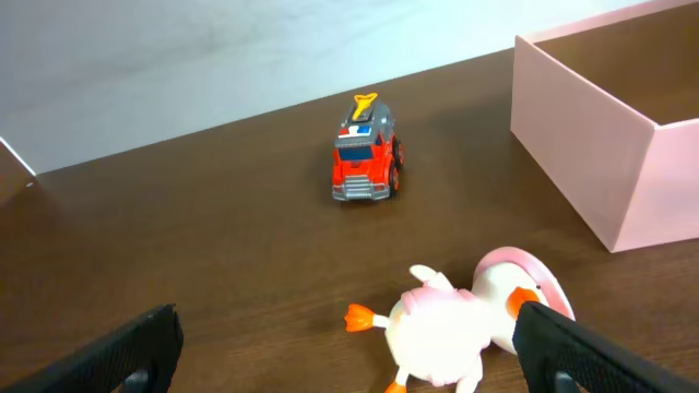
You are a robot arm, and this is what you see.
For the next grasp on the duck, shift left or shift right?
Right
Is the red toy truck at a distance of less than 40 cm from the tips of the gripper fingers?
Yes
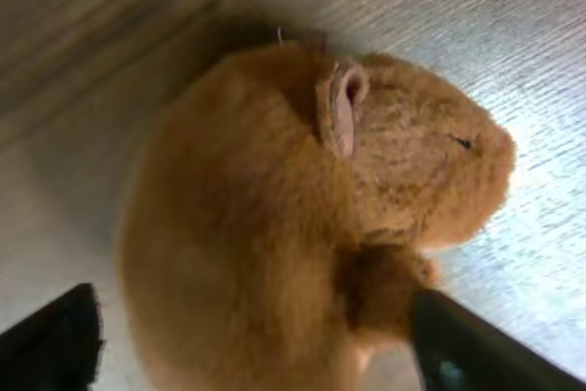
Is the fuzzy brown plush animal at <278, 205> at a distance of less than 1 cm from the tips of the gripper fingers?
No
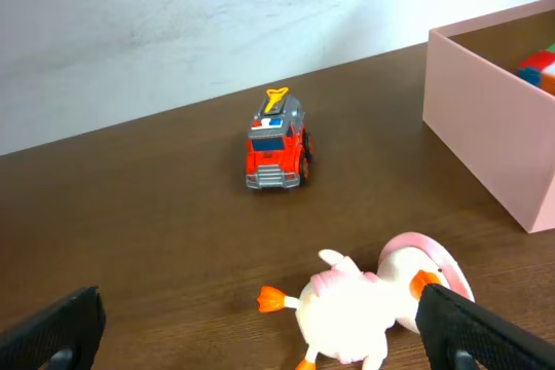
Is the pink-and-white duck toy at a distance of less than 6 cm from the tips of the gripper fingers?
No
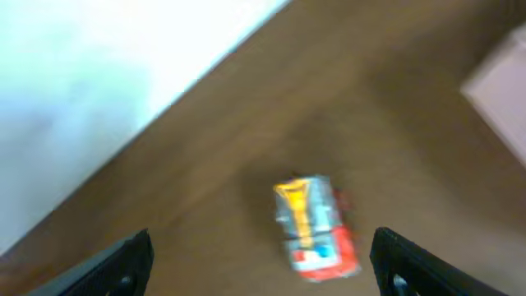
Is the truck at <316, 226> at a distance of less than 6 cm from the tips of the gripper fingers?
No
